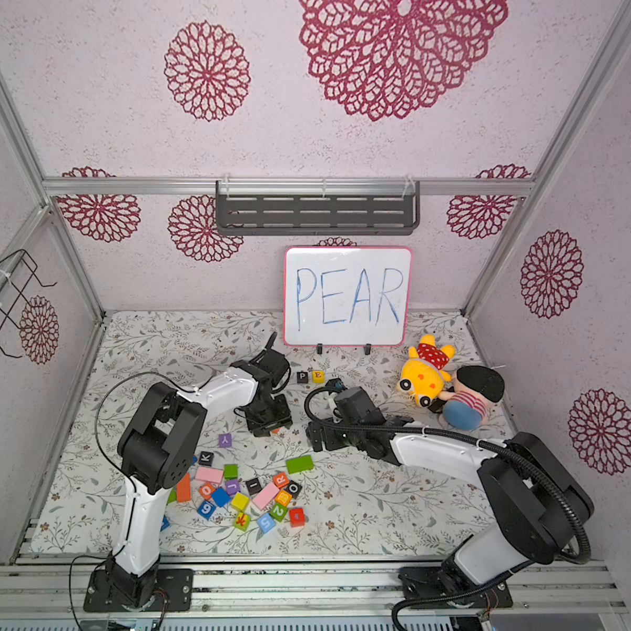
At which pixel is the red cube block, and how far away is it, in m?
(297, 517), 0.821 m
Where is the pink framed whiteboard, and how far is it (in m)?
(334, 296), 1.086 m
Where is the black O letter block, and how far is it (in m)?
(293, 487), 0.872 m
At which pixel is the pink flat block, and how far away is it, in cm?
(212, 474), 89.4 cm
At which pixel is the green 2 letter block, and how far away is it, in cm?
(278, 511), 83.9 cm
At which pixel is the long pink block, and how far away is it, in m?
(267, 493), 0.870 m
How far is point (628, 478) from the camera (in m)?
0.739
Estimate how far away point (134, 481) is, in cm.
56.6
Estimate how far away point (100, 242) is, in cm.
108.3
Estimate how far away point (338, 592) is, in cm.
76.2
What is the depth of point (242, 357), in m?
1.129
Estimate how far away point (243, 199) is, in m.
0.958
